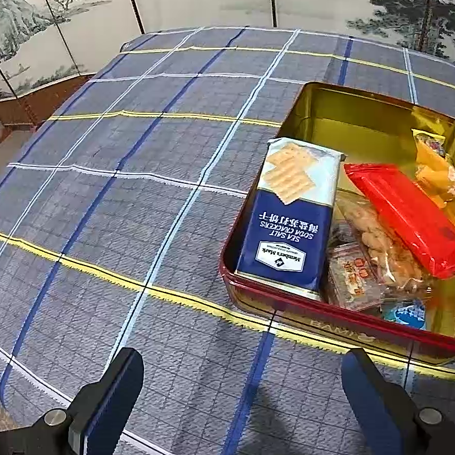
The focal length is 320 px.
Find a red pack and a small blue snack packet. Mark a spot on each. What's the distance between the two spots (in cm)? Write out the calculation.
Red pack: at (407, 210), depth ≈ 18.8 cm
Small blue snack packet: at (287, 231), depth ≈ 20.0 cm
Difference across the image ≈ 8.3 cm
Depth difference = 20.0 − 18.8 = 1.2 cm
Straight-line distance = √(difference across the image² + depth difference²) = √(8.3² + 1.2²) = 8.4 cm
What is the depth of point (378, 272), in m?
0.183
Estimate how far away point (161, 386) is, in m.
0.205
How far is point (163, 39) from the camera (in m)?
0.513
